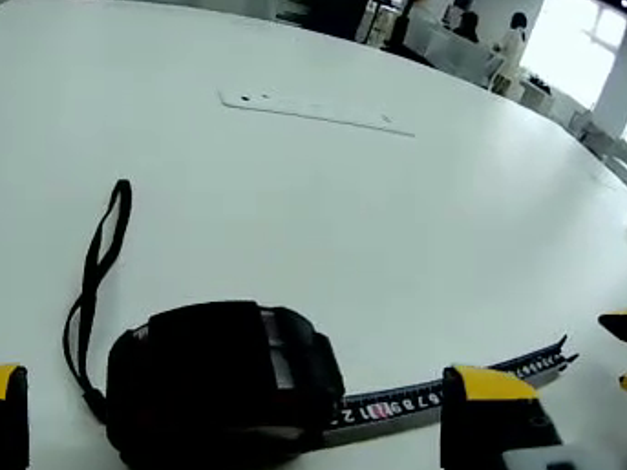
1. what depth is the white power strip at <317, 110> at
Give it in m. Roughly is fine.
Roughly 0.50 m.
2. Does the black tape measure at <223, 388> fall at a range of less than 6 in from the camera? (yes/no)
Yes.
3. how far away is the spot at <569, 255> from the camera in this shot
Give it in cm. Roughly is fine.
Roughly 46 cm from the viewpoint.
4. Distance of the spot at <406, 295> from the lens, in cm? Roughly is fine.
About 28 cm.
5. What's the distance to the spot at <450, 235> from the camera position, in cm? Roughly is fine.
I'd estimate 37 cm.
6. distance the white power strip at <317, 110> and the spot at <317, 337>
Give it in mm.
I get 419 mm.
